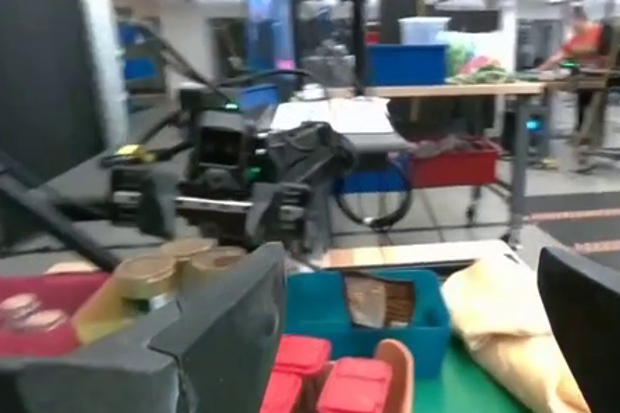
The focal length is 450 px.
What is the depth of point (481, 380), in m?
0.471
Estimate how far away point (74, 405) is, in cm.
4.1
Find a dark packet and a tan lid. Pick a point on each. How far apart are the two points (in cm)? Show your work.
Dark packet: pixel (378, 296), depth ≈ 47.7 cm
Tan lid: pixel (143, 273), depth ≈ 46.8 cm
Difference in the image plane ≈ 24.9 cm
Depth difference = 47.7 - 46.8 = 0.9 cm
Straight-line distance = √(difference in the image plane² + depth difference²) = √(24.9² + 0.9²) = 24.9 cm
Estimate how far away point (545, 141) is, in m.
4.878
